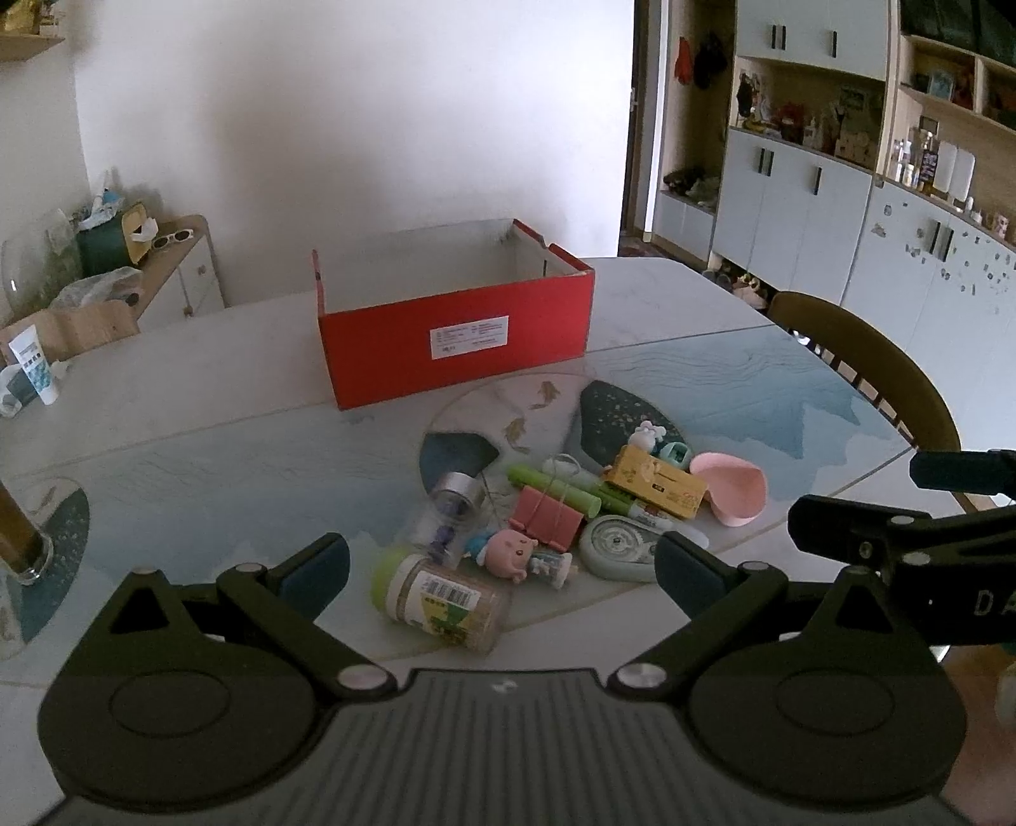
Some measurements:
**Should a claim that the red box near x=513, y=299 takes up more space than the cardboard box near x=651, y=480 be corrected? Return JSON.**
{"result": "no"}

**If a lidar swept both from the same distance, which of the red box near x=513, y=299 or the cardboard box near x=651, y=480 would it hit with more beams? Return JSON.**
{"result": "the red box"}

